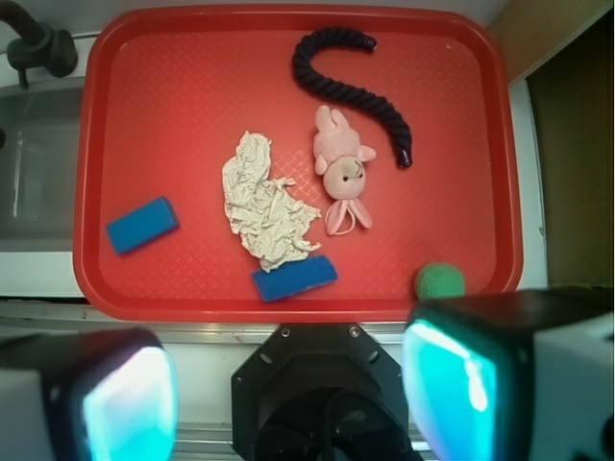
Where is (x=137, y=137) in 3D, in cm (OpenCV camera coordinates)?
(-15.3, -9.6, 30.7)

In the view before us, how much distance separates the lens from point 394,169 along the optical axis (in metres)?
0.306

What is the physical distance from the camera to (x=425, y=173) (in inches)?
12.08

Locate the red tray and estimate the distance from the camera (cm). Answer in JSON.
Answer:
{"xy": [453, 144], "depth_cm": 31.1}

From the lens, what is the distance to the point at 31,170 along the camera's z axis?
1.023 ft

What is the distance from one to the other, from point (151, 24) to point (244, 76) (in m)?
0.114

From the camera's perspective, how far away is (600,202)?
0.253 meters

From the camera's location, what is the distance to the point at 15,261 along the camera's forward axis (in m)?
0.304

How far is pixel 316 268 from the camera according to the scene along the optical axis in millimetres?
277

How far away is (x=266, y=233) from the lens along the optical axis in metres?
0.282

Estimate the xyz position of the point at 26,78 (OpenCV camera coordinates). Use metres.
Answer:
(-0.291, -0.172, 0.314)

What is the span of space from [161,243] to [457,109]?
0.323 m

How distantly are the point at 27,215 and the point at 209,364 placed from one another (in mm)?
243

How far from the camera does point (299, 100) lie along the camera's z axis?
31.2 centimetres

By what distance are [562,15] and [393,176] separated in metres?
0.198
